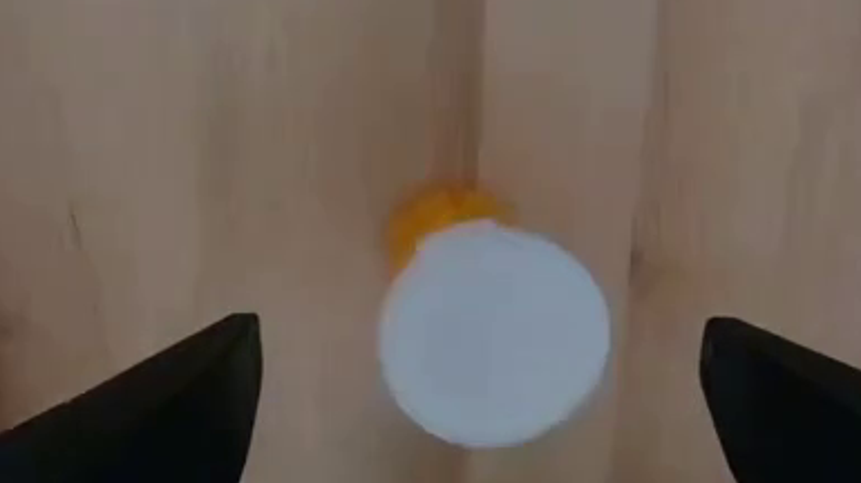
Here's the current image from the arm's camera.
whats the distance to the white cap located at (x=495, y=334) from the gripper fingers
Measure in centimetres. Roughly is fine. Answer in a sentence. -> The gap from the gripper tips to the white cap located at (x=495, y=334) is around 3 centimetres.
